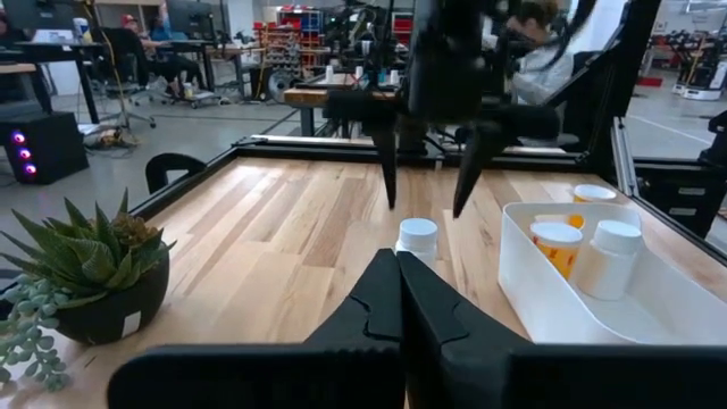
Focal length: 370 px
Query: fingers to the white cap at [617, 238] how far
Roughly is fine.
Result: 32 centimetres
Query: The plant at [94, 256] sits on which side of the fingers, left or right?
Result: left
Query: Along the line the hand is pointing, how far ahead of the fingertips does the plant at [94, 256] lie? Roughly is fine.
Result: 13 centimetres
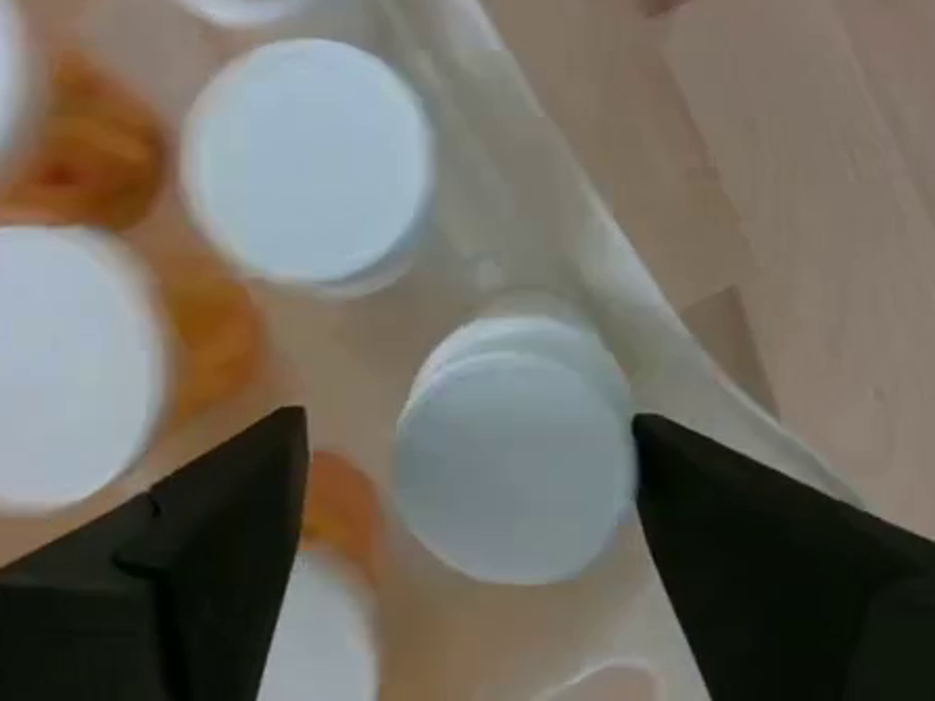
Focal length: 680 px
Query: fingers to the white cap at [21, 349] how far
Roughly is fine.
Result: 8 centimetres
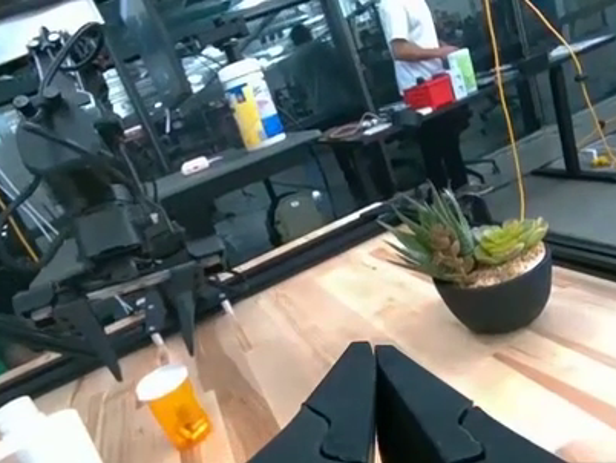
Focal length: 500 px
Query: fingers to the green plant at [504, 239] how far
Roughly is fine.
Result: 34 centimetres
